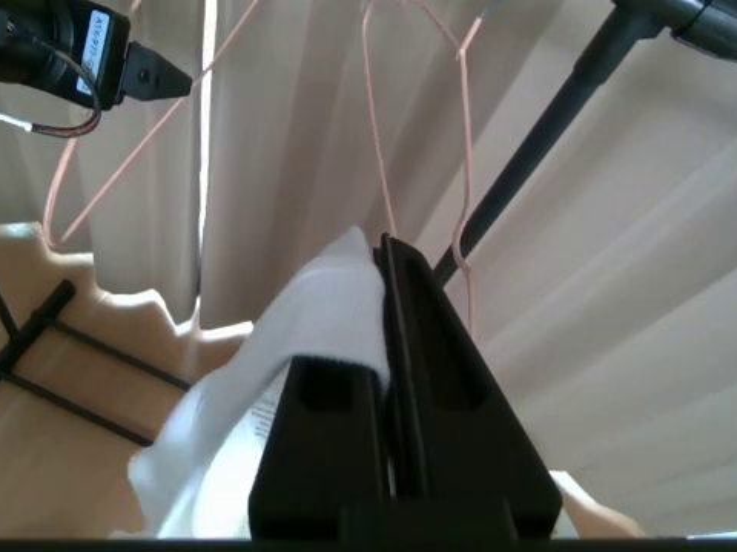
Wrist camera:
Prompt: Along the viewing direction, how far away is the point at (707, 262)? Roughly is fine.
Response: 28 in

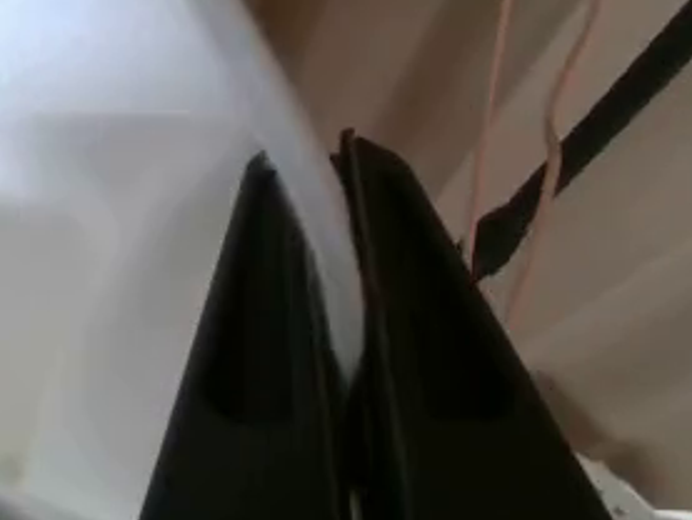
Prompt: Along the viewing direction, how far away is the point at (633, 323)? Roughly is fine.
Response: 41 in

